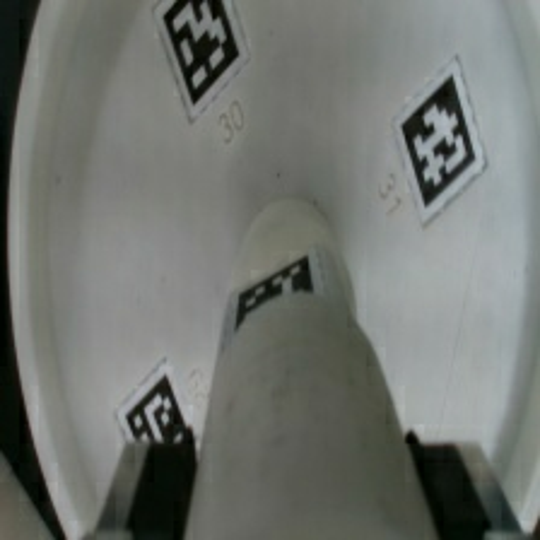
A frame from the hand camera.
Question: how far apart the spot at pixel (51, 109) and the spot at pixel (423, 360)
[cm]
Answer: It's about 15.9 cm.

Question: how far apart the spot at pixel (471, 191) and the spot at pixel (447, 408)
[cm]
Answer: It's about 5.2 cm.

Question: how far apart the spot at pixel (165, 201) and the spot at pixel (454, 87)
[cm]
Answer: It's about 11.7 cm.

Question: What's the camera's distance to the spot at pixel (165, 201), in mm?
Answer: About 156 mm from the camera.

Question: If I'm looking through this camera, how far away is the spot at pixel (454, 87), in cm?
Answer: I'd say 14.8 cm.

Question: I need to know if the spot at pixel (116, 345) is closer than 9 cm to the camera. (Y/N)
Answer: N.

